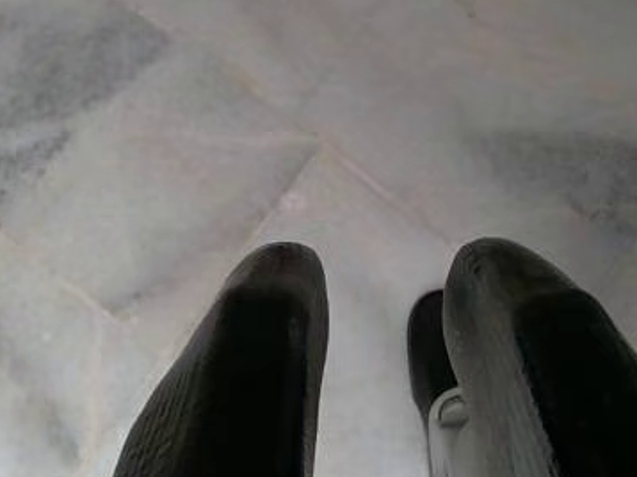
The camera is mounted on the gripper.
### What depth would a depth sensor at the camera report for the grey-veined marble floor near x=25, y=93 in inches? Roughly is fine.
27 in

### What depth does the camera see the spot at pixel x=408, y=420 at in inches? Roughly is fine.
25 in

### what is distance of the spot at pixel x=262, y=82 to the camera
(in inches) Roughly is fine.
26 in

